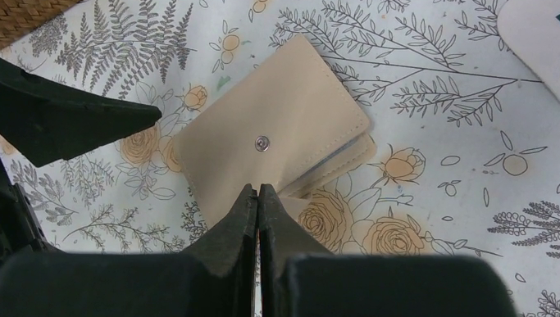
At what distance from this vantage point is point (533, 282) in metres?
0.16

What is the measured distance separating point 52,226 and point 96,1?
198mm

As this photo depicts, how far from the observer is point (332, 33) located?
0.20 meters

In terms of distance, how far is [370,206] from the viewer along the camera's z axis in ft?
0.61

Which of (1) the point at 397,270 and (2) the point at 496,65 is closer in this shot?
(1) the point at 397,270

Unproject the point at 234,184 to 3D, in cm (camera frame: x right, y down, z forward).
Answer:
(-2.6, 1.5, 19.9)

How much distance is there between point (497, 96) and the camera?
0.17 metres

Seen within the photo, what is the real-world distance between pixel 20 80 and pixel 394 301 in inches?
6.97

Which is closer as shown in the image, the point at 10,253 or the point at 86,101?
the point at 10,253

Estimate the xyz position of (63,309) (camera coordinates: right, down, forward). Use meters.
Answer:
(-0.019, 0.013, 0.030)

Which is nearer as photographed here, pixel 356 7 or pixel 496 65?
pixel 496 65

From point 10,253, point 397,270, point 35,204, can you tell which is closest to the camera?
point 397,270

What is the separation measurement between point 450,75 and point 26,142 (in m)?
0.22

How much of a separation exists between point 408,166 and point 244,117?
91 mm

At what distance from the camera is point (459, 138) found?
17.2 cm

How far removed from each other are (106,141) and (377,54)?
16.6 cm

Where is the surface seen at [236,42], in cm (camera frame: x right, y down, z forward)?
(-2.9, -7.6, 23.0)

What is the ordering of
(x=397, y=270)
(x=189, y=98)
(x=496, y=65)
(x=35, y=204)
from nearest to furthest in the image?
(x=397, y=270) < (x=496, y=65) < (x=189, y=98) < (x=35, y=204)

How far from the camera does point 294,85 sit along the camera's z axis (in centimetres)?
19.3

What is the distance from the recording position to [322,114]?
18.5 centimetres

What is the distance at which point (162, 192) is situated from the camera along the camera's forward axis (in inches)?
9.59

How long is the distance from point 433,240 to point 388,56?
0.314 ft

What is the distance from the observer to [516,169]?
0.16 m
